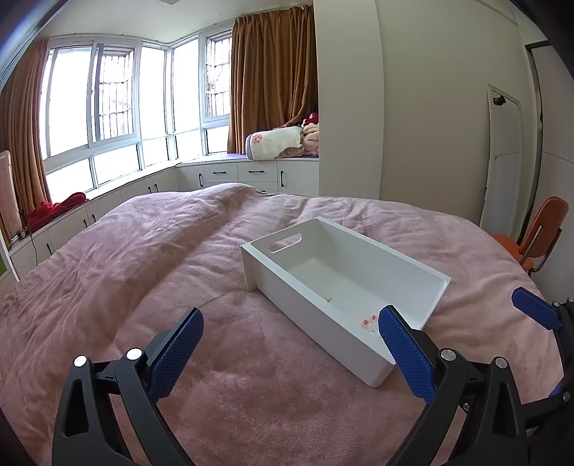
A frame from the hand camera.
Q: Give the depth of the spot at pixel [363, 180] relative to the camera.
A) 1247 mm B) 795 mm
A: A
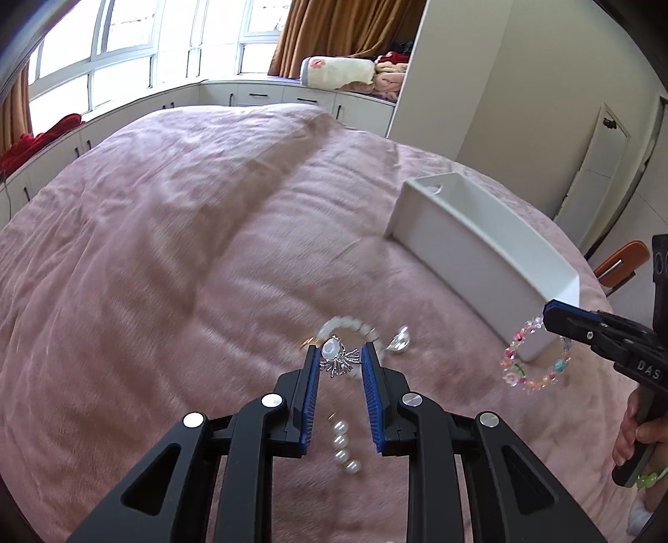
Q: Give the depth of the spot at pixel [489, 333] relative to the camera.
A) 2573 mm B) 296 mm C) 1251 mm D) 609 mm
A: B
